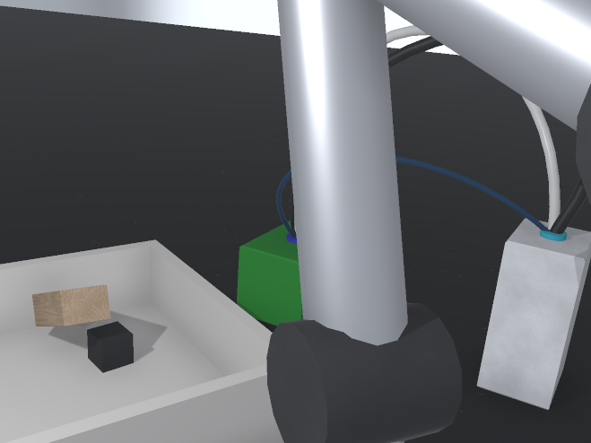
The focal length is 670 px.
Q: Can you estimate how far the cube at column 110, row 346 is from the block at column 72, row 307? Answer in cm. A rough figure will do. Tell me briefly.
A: Best guess: 6 cm.
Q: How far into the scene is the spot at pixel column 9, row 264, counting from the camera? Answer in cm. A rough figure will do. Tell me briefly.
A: Roughly 68 cm from the viewpoint.
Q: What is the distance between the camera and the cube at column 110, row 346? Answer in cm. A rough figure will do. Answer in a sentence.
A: Its depth is about 64 cm.
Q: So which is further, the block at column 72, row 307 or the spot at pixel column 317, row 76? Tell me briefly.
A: Looks like the block at column 72, row 307.
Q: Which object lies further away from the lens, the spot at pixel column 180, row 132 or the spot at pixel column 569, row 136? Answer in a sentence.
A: The spot at pixel column 569, row 136 is further.
